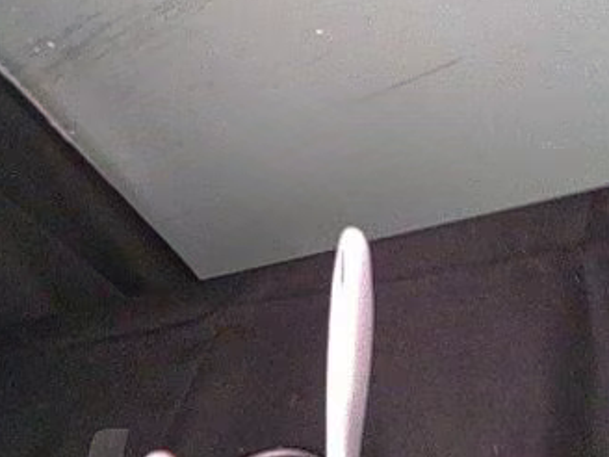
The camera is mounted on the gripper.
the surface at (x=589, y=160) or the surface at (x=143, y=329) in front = surface at (x=143, y=329)
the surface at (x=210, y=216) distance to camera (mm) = 1017
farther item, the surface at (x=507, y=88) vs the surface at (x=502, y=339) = surface at (x=507, y=88)
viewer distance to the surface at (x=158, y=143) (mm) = 942
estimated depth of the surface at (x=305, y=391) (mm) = 430
